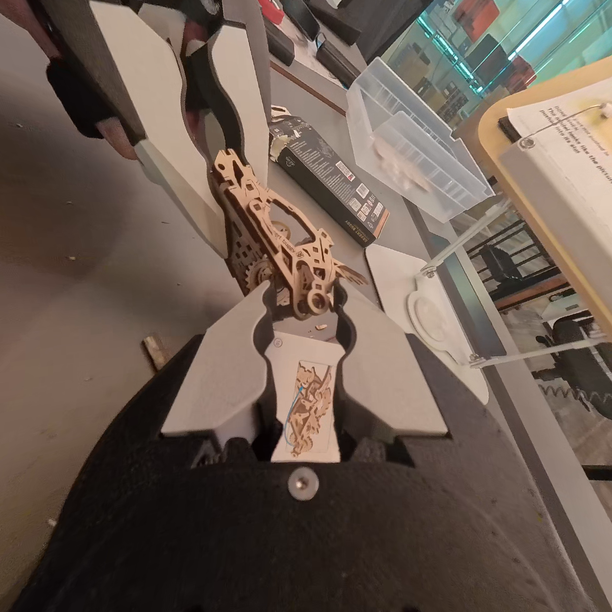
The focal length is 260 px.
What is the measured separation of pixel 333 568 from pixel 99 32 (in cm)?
16.7

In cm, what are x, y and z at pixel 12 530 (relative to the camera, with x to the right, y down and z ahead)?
(-11.7, 9.0, 10.2)

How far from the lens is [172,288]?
181 mm

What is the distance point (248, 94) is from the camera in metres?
0.14

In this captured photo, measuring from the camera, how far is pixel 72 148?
18.6cm

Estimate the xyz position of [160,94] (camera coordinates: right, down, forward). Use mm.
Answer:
(-61, -88, 107)

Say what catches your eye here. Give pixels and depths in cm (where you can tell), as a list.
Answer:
- black product box [331, 185]: 31.8 cm
- picture instruction sheet [304, 397]: 18.3 cm
- clear plastic bin [414, 139]
- clipboard [563, 165]: 22.2 cm
- model [281, 245]: 13.4 cm

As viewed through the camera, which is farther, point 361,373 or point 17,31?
point 17,31

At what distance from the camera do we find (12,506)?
10.5 cm

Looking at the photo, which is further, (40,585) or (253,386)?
(253,386)

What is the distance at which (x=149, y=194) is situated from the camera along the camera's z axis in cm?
20.4

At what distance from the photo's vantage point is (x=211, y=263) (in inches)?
8.19

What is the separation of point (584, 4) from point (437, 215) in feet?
19.17

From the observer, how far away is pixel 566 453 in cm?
40.1

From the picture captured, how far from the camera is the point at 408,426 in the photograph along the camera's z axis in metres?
0.06

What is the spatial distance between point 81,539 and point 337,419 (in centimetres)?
6.0

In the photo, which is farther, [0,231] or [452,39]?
[452,39]

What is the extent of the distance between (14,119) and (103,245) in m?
0.11
